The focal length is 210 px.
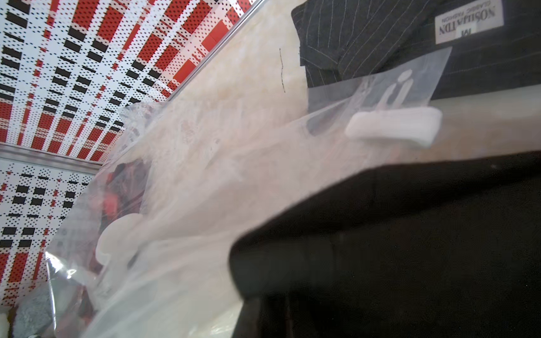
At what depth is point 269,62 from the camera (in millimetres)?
287

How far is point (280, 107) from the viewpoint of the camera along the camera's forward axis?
0.828 feet

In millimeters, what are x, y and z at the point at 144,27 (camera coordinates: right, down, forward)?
(-234, -244, 397)

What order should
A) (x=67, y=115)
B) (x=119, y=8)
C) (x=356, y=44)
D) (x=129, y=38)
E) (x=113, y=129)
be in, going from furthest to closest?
(x=113, y=129) > (x=67, y=115) > (x=129, y=38) > (x=119, y=8) > (x=356, y=44)

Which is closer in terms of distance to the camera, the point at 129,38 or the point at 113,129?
the point at 129,38

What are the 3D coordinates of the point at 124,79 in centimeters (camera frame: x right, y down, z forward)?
(-33.2, -19.0, 48.7)

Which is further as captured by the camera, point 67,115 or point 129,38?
point 67,115

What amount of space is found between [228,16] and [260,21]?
0.112 m

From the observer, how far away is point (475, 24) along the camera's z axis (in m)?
0.139

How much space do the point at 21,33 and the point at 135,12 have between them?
202 mm

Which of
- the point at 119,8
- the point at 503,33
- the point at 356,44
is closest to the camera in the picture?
the point at 503,33

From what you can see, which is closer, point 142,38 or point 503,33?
point 503,33

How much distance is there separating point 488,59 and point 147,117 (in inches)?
23.27

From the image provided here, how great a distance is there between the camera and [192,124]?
376 millimetres

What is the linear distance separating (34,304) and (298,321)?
70.5 cm

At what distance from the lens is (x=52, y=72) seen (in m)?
0.445

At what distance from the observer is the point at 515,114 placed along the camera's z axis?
0.410 ft

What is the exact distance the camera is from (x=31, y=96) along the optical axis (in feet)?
1.597

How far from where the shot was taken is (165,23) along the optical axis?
396 millimetres

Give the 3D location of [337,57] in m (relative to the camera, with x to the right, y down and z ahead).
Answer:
(0.062, -0.096, 0.198)

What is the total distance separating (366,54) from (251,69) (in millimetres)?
177

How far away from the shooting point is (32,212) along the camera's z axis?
2.003 feet

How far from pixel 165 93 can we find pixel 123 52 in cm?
11.4
